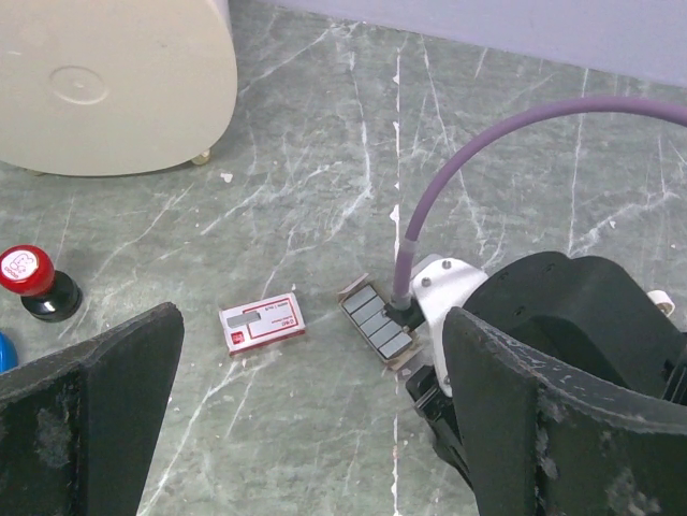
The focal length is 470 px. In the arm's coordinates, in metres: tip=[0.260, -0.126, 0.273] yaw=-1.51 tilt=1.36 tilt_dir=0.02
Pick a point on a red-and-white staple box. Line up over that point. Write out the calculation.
Red-and-white staple box: pixel (263, 324)
Going straight down, the gripper lands at: (259, 424)
Gap right in the image ≈ -0.003 m
Gap up in the image ≈ 0.080 m
Image right, in the arm's axes = (cos(yaw), sin(yaw)) = (cos(-1.51), sin(-1.51)) = (0.061, -0.998)
Image up, in the arm's axes = (-sin(yaw), cos(yaw)) = (0.998, 0.061)
Move = gap right * image right + gap up * image up = -0.003 * (0.061, -0.998) + 0.080 * (0.998, 0.061) = (0.080, 0.008) m
New position = tip + move = (0.260, -0.126) + (0.080, 0.008) = (0.340, -0.118) m
Length of the move = sqrt(0.080^2 + 0.008^2) = 0.080 m
Lined up to begin with (within 0.02 m)? 0.080 >= 0.02, so no
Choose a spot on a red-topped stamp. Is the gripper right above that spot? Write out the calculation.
Red-topped stamp: pixel (26, 277)
Going straight down, the gripper lands at: (259, 424)
Gap right in the image ≈ -0.175 m
Gap up in the image ≈ 0.083 m
Image right, in the arm's axes = (cos(yaw), sin(yaw)) = (cos(-1.51), sin(-1.51)) = (0.061, -0.998)
Image up, in the arm's axes = (-sin(yaw), cos(yaw)) = (0.998, 0.061)
Move = gap right * image right + gap up * image up = -0.175 * (0.061, -0.998) + 0.083 * (0.998, 0.061) = (0.072, 0.180) m
New position = tip + move = (0.260, -0.126) + (0.072, 0.180) = (0.332, 0.054) m
Length of the move = sqrt(0.072^2 + 0.180^2) = 0.194 m
Lined up (within 0.02 m)? 0.194 >= 0.02, so no
